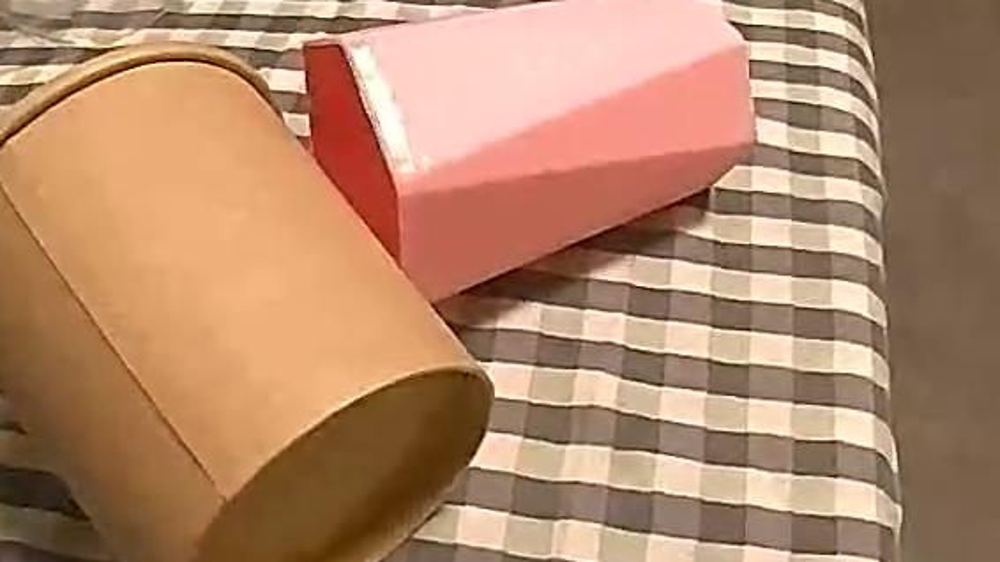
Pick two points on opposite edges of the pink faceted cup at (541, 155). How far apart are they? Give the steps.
Physical size ≈ 5.6 cm
Endpoints: (512, 7), (561, 250)
Size in pixels = sqrt((561 - 512)^2 + (250 - 7)^2) = 248 px
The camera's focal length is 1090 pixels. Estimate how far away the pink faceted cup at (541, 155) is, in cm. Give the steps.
Depth = focal length * physical size / size in pixels = 1090 * 5.6 / 248 = 24.6 cm
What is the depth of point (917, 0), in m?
1.167
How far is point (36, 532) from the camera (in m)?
0.229
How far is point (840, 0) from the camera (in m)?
0.331
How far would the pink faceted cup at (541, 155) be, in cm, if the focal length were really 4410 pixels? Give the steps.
Depth = focal length * physical size / size in pixels = 4410 * 5.6 / 248 = 99.6 cm
